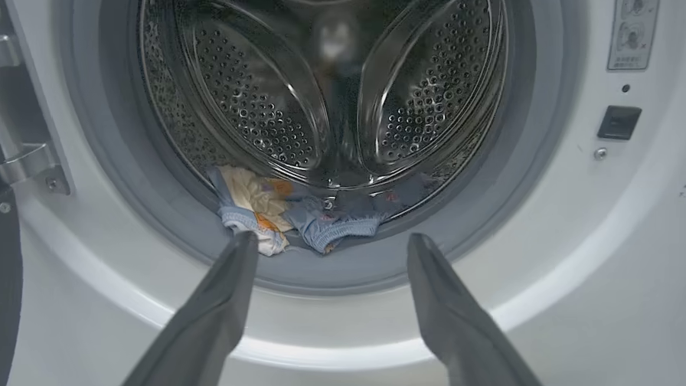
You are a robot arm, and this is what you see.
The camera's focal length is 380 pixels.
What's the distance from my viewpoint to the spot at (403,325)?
0.354 m.
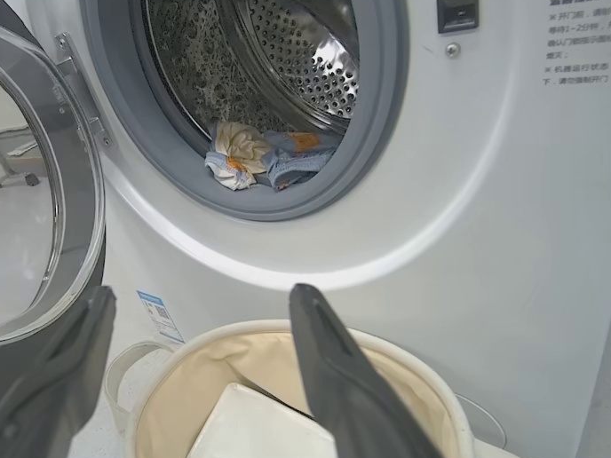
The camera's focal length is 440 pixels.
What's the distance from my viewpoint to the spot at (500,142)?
0.308 m.
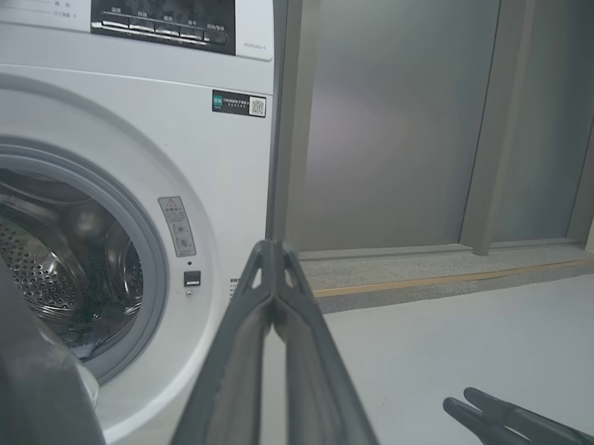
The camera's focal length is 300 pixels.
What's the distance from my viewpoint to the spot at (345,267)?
1.506 m.
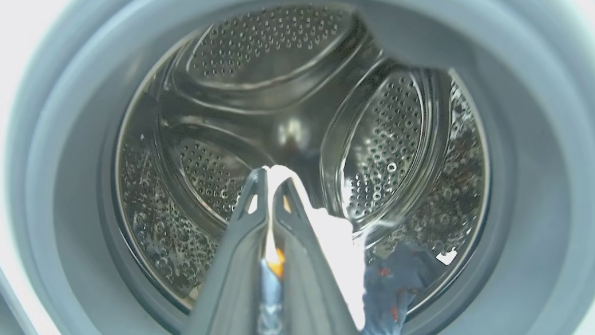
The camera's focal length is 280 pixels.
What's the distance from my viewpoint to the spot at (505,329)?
0.183 m.
